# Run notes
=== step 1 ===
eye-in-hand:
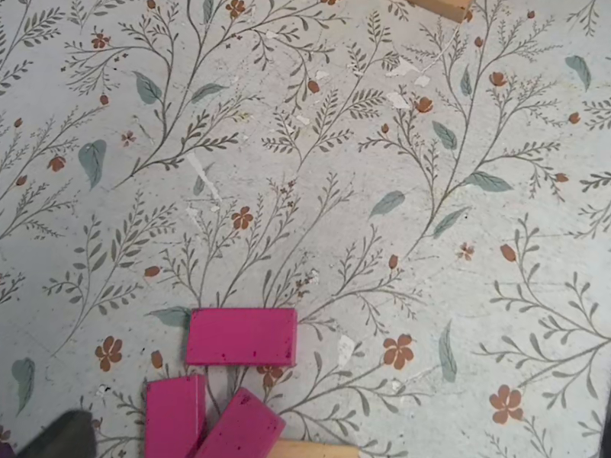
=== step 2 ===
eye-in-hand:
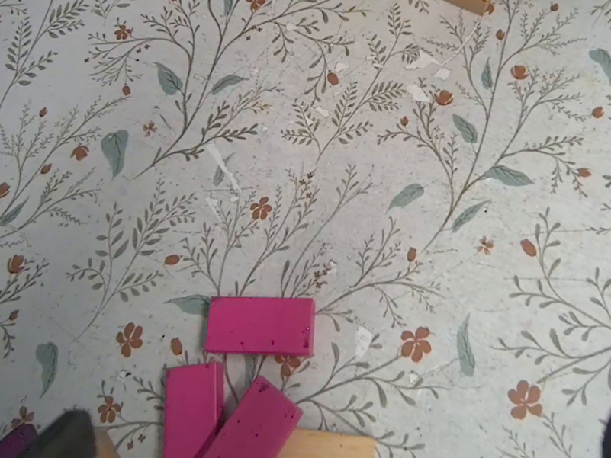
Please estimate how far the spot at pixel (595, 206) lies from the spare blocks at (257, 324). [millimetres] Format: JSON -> {"result_mm": 213}
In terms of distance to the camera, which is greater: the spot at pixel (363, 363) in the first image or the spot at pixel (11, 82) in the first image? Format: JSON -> {"result": "spot at pixel (11, 82) in the first image"}
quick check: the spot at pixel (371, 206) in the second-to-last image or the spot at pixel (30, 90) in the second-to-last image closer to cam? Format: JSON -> {"result": "spot at pixel (371, 206) in the second-to-last image"}
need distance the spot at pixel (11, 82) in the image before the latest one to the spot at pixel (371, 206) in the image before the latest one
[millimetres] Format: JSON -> {"result_mm": 280}
